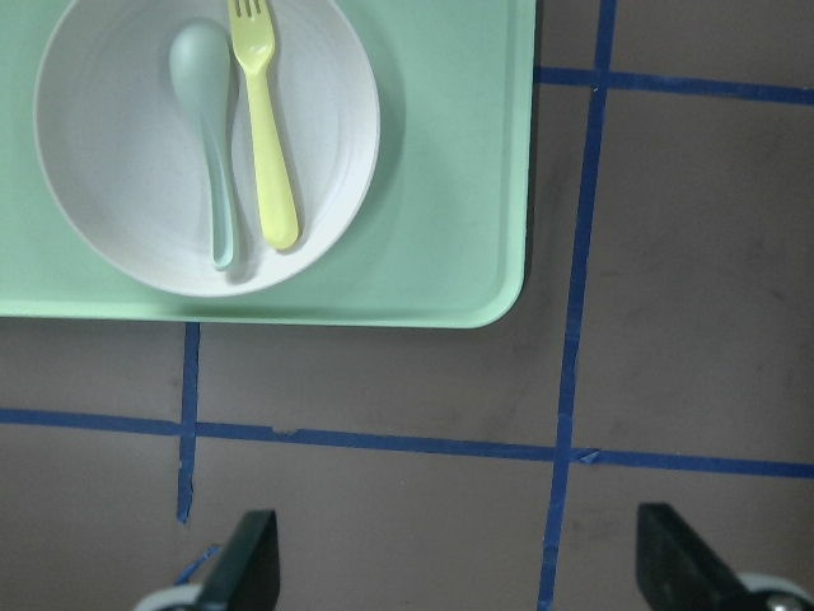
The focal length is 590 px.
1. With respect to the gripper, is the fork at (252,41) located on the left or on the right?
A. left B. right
A.
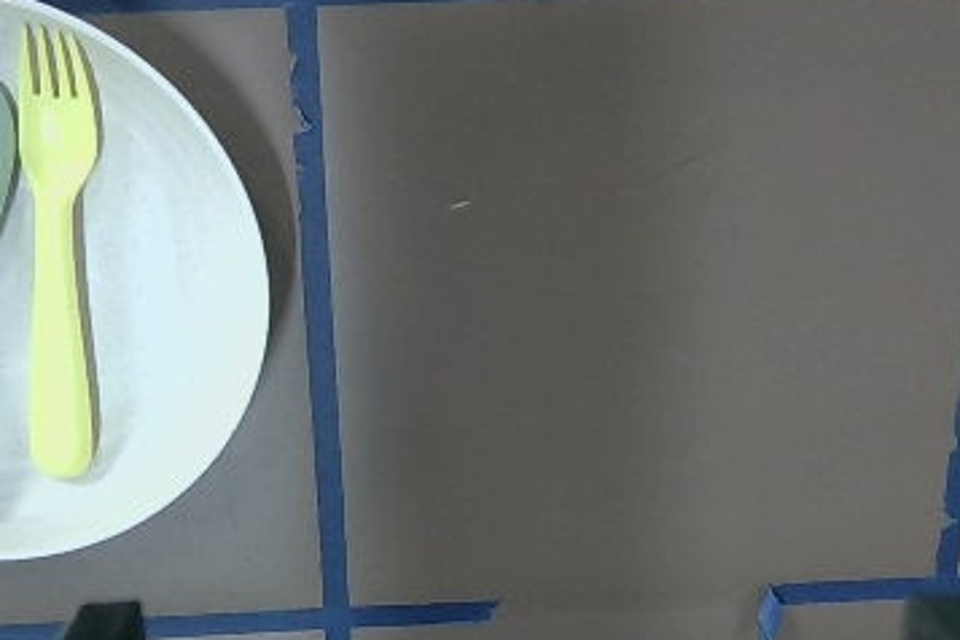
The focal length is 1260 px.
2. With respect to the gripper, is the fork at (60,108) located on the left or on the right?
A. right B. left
B.
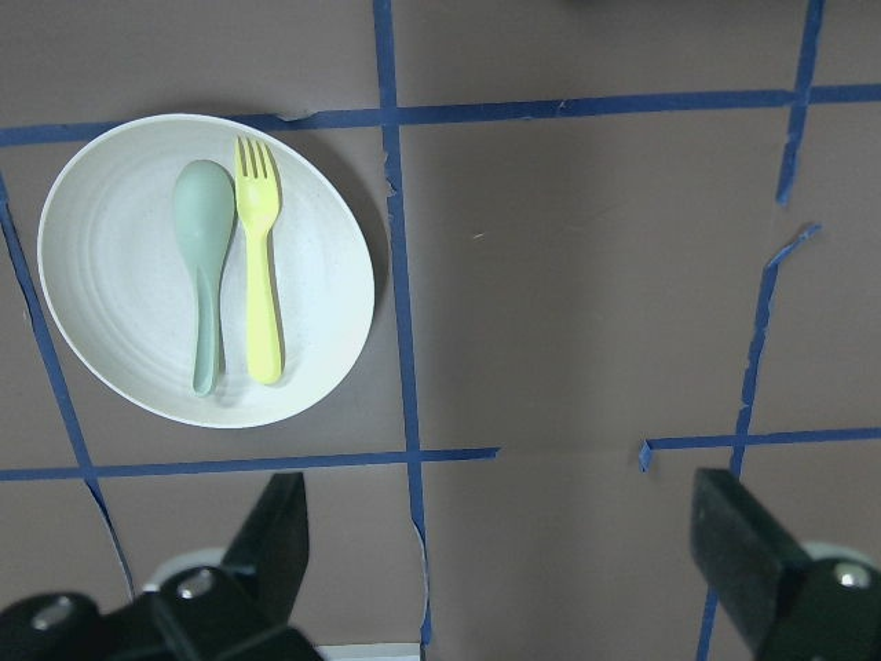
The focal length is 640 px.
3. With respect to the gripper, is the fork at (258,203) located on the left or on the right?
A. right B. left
B.
